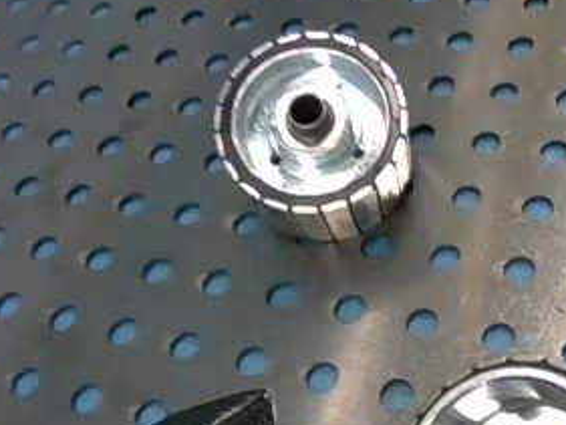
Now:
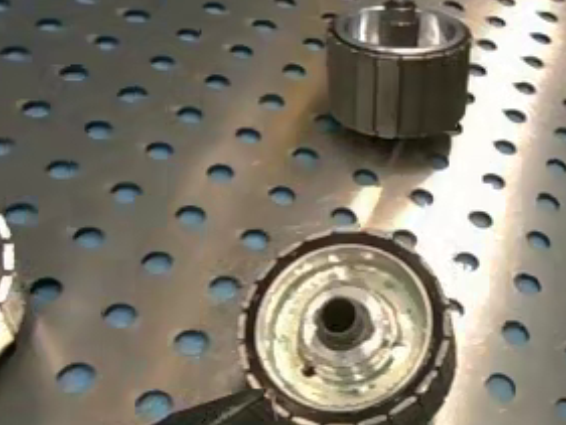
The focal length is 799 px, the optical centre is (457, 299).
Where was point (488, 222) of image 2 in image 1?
out of view
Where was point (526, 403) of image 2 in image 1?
out of view
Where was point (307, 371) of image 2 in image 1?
out of view
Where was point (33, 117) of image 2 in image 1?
out of view
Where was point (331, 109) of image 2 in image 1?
out of view
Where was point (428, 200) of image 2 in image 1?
out of view
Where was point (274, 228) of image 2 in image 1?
out of view
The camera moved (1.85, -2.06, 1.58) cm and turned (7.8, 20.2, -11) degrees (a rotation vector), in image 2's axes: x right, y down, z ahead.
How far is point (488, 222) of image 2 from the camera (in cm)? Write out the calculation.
In image 1: out of view, so can't triangulate
Depth by eye: about 22.8 cm
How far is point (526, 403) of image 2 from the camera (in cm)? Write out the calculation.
In image 1: out of view, so can't triangulate
Depth by eye: about 19.0 cm
